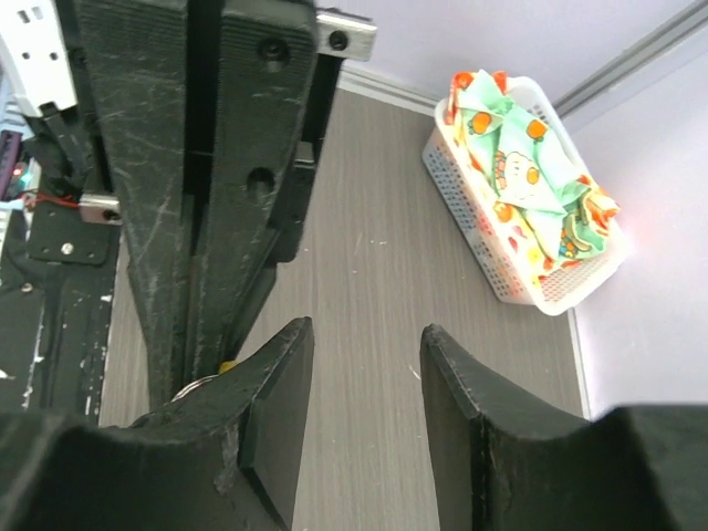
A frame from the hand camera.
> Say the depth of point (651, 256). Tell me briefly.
Roughly 0.736m.
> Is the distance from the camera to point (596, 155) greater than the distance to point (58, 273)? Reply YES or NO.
YES
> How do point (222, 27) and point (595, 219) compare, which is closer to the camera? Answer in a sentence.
It's point (222, 27).
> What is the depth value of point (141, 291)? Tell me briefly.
0.128m from the camera.
